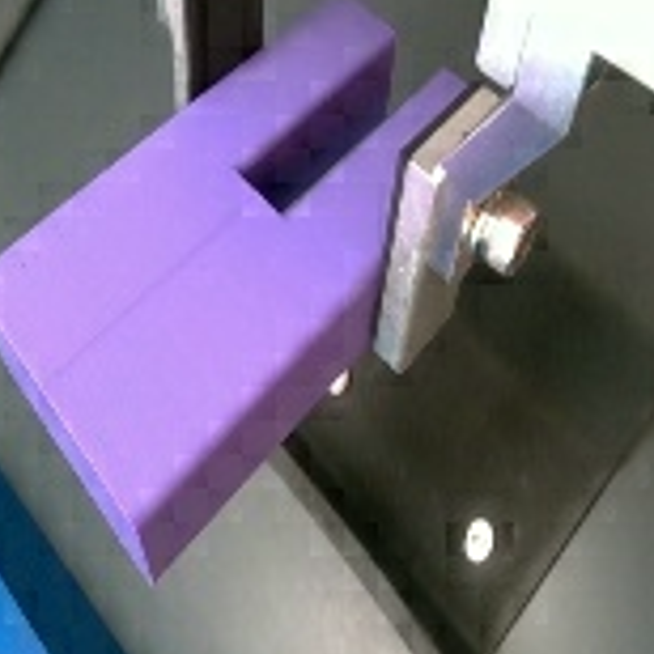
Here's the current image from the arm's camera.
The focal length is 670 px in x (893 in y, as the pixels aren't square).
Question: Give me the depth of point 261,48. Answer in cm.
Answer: Somewhere near 16.7 cm.

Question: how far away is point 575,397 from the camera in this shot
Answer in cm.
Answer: Close to 25.0 cm.

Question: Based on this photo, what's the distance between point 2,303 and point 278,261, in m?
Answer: That's roughly 0.054 m.

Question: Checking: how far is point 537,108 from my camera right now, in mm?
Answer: Close to 107 mm.

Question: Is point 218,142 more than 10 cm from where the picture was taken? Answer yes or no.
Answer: Yes.

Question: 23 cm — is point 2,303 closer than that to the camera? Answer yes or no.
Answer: Yes.

